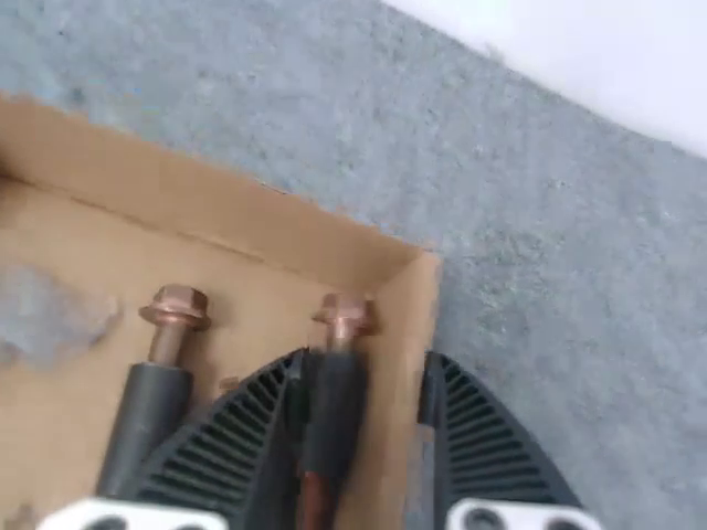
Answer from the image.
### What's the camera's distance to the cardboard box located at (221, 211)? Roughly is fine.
roughly 17 cm

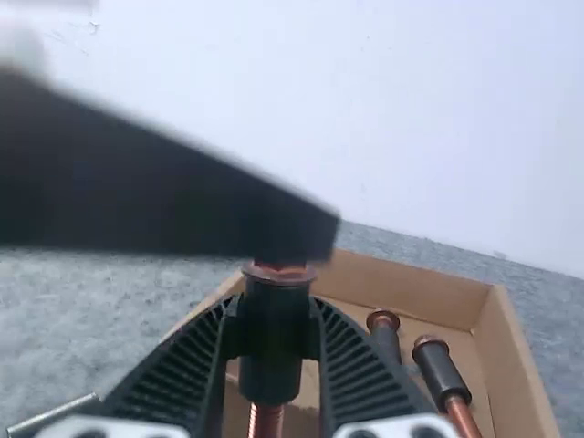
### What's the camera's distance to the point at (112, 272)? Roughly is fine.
roughly 34 cm

